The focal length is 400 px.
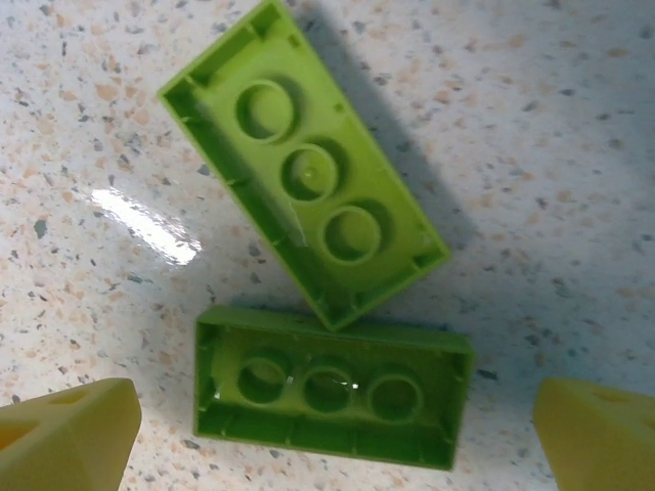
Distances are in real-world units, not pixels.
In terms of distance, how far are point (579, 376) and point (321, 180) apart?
8.3 centimetres

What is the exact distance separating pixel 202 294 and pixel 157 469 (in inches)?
2.27

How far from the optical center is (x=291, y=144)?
0.292 feet

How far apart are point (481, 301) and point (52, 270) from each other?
0.374ft

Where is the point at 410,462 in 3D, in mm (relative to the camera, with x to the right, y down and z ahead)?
(19, 51, 95)

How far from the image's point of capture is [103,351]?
11.2 cm

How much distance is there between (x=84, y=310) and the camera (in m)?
0.110

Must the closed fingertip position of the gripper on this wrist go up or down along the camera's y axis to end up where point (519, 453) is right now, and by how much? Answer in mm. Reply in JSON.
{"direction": "down", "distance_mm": 21}

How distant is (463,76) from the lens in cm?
9.0

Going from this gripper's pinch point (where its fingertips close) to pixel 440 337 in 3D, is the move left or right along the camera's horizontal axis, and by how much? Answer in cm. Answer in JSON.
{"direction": "right", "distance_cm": 2.5}

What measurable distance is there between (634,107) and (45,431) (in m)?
0.133

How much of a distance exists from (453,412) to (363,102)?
75 mm

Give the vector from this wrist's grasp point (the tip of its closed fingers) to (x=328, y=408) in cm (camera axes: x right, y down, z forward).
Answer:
(-0.2, 0.4, 0.3)

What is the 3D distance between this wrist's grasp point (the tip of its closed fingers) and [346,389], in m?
0.006

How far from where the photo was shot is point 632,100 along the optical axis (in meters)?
0.088

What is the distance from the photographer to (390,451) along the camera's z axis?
0.316ft

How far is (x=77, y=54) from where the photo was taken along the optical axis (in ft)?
0.315

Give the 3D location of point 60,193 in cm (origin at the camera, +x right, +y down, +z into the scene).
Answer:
(-7.0, -1.5, 10.4)

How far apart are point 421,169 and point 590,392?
0.193 ft

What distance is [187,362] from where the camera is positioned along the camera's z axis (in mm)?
110

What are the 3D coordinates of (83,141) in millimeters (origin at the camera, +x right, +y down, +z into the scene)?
(-62, -27, 100)

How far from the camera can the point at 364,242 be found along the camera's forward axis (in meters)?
0.091
